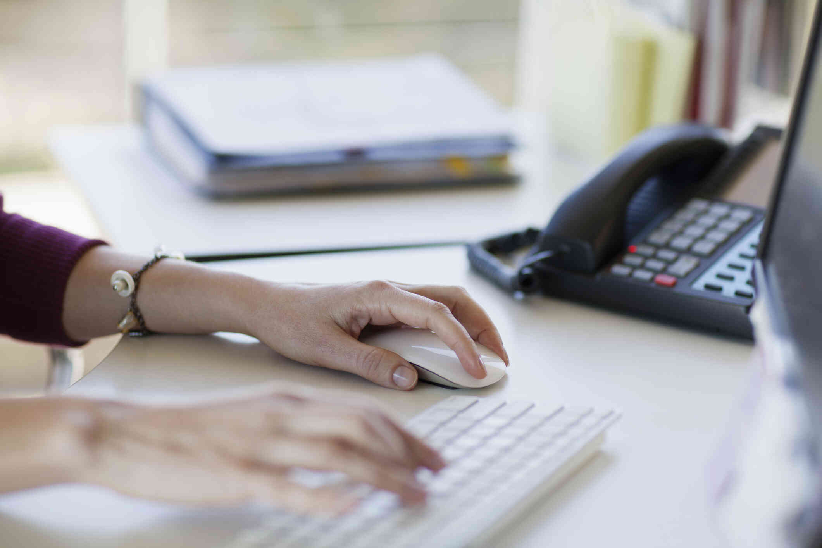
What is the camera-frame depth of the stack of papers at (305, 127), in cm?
198.7
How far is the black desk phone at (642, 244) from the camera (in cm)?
161.7
